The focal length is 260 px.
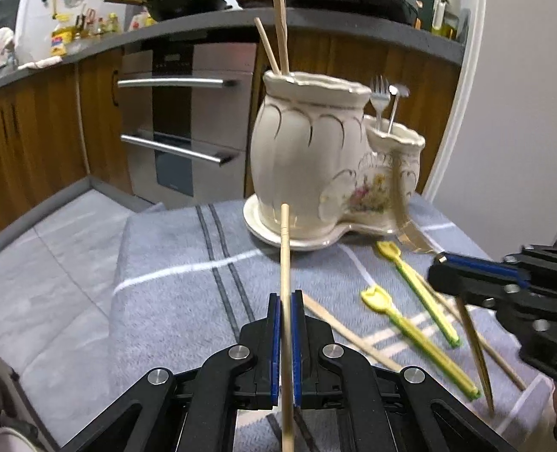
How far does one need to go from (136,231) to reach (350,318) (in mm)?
222

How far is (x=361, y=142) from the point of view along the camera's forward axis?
190 millimetres

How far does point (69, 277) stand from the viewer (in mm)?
747

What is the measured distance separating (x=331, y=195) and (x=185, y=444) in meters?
0.19

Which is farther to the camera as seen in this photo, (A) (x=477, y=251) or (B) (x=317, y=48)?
(B) (x=317, y=48)

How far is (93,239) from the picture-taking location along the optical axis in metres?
0.93

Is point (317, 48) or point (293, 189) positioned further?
point (317, 48)

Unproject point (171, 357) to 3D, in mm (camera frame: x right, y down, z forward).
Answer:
(-72, 86, 147)

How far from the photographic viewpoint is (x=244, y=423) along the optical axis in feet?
0.39

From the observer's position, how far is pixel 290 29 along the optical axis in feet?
1.48

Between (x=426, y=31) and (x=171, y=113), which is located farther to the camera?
(x=171, y=113)

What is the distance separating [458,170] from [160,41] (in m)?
0.87

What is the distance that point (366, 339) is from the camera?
0.18m

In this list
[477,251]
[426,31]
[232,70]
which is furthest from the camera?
[232,70]

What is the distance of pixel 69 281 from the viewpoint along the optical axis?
735 millimetres

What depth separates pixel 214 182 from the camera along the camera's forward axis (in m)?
0.78

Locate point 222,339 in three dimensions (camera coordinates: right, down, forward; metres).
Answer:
(-0.039, 0.077, 0.164)

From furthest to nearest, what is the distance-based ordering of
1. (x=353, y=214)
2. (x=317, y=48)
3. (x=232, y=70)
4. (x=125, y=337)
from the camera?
(x=232, y=70), (x=317, y=48), (x=353, y=214), (x=125, y=337)

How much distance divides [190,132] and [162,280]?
2.090 feet

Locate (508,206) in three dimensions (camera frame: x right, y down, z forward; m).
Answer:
(0.398, -0.039, 0.323)

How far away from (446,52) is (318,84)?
39.3cm

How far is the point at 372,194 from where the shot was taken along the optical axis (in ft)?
0.75

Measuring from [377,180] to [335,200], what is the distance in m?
0.05
